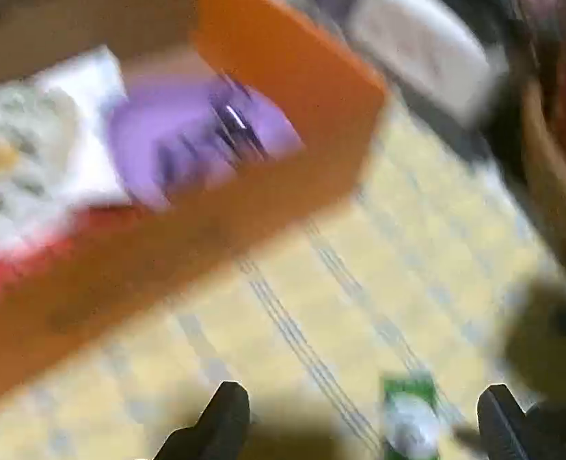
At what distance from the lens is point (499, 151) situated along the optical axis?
348mm

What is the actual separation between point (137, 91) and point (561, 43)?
1.079ft

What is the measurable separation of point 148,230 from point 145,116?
0.143 metres

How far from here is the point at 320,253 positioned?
0.872 ft

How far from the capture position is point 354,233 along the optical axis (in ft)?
0.909

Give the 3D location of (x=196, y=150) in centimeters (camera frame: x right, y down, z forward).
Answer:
(-6.1, -5.5, 28.6)

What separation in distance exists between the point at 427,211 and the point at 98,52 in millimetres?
311

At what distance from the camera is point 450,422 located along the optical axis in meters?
0.205

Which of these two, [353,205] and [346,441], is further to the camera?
[353,205]

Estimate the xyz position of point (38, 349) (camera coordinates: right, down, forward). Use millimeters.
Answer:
(-123, 53, 177)

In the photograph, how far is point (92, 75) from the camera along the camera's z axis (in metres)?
0.300

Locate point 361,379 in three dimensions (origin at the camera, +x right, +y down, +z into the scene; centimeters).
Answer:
(4.2, 8.2, 21.9)

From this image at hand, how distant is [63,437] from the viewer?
7.12 inches

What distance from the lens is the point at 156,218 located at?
0.166 metres

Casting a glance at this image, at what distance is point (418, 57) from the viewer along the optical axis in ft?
1.131

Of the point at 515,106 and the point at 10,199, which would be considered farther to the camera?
the point at 515,106

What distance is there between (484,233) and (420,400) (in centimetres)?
14.1

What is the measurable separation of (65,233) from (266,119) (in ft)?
0.528

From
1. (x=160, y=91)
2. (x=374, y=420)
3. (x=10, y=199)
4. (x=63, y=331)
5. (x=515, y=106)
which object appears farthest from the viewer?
(x=515, y=106)

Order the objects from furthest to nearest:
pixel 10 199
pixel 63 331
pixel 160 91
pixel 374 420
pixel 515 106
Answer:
pixel 515 106
pixel 160 91
pixel 10 199
pixel 374 420
pixel 63 331

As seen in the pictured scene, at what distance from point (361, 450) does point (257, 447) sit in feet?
0.178

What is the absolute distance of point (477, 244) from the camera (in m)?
0.280

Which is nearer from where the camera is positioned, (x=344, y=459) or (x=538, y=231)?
(x=344, y=459)
